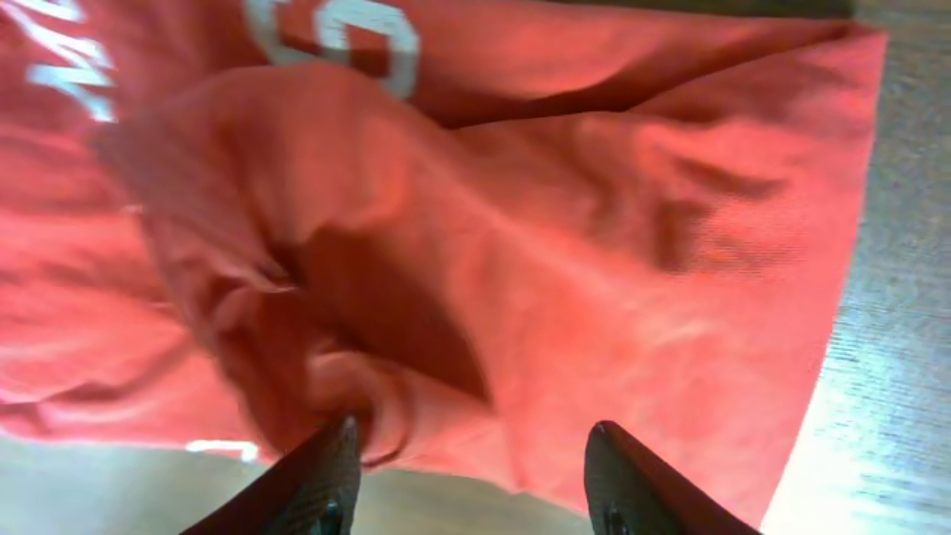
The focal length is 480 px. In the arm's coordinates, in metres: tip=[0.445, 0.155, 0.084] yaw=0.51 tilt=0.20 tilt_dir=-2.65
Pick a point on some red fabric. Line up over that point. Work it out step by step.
Red fabric: pixel (500, 253)
Spot straight below the gripper: (518, 276)
Offset right in the image ≈ -0.007 m
Offset up in the image ≈ 0.008 m
Image right, in the arm's axes = (cos(yaw), sin(yaw)) = (cos(0.51), sin(0.51)) = (0.873, 0.488)
Image up, in the arm's axes = (-sin(yaw), cos(yaw)) = (-0.488, 0.873)
Move = offset right * image right + offset up * image up = -0.007 * (0.873, 0.488) + 0.008 * (-0.488, 0.873) = (-0.010, 0.004) m
New position = tip + move = (0.445, 0.155) + (-0.010, 0.004) = (0.435, 0.159) m
Distance to move = sqrt((-0.010)^2 + 0.004^2) = 0.011 m
Lined up before the move (within 0.02 m)? 0.011 < 0.02, so yes
